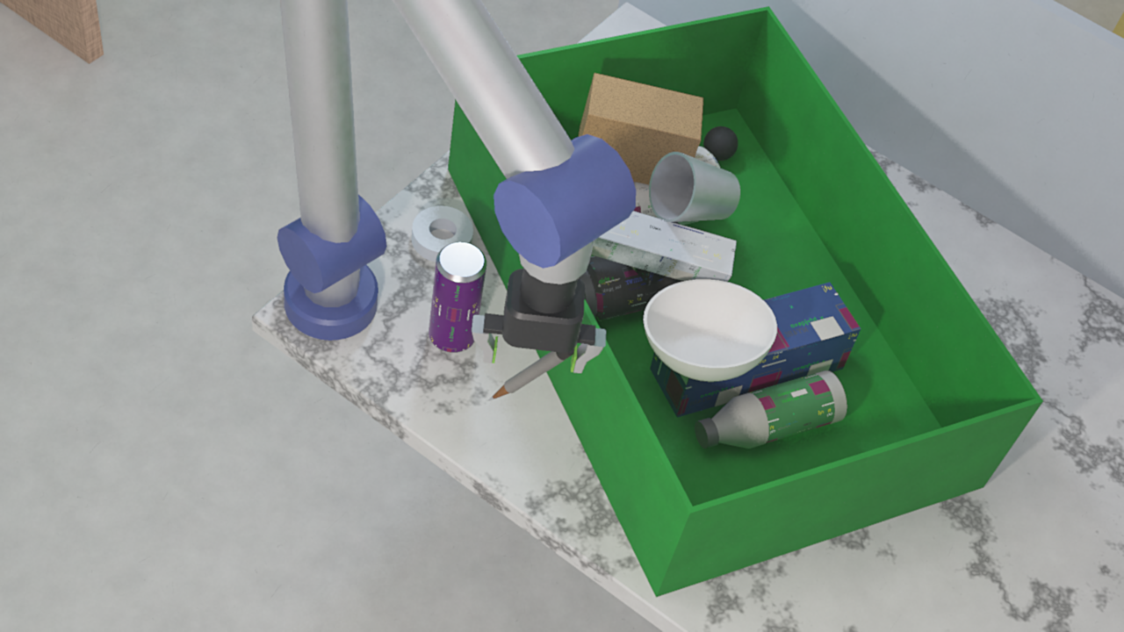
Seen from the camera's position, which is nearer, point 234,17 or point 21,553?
point 21,553

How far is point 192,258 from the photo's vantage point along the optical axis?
2525 millimetres

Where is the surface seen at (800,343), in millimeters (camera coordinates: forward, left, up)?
(1632, -257, -30)

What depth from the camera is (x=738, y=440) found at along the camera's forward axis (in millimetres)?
1598

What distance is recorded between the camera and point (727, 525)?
1437 mm

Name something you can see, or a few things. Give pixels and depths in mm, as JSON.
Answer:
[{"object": "cup", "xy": [680, 190], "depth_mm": 1667}, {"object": "bowl", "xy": [709, 328], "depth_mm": 1621}]

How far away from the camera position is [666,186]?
1.66 metres

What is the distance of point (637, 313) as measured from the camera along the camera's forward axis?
1.72 m

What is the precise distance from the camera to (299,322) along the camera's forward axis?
1633 mm

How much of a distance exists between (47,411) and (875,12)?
1364mm

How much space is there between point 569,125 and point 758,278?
297 millimetres

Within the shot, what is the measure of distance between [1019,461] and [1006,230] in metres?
0.34

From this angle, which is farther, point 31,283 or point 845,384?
point 31,283

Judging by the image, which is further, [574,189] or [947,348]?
[947,348]

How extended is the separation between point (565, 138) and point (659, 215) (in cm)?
44.8

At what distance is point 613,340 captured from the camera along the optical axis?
169.6 centimetres

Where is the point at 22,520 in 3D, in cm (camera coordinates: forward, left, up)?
(219.8, 78.5, -29.7)

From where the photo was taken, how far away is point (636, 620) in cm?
223.3
